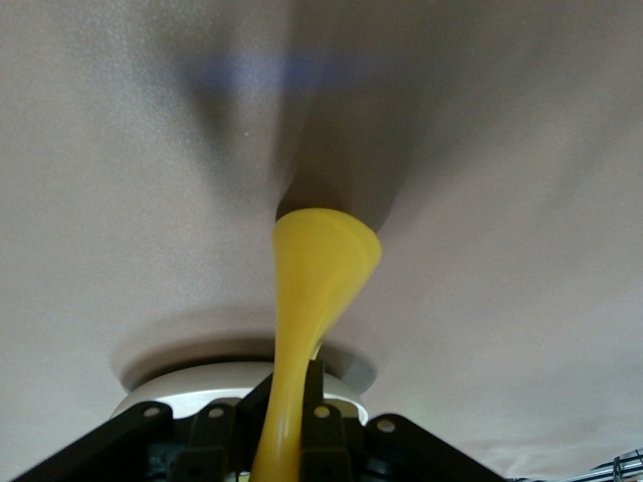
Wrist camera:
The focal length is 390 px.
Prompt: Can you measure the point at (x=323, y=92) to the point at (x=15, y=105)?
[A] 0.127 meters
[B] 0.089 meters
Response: B

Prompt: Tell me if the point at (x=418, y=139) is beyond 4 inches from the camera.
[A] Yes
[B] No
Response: A

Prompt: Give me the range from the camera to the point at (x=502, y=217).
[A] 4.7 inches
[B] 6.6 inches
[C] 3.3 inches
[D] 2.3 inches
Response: B

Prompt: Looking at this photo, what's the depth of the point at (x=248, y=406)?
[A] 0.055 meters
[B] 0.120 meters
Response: B

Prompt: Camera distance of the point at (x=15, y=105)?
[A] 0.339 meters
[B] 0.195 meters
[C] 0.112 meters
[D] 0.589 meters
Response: C

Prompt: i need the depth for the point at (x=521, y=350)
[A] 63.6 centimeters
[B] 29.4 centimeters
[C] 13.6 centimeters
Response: B

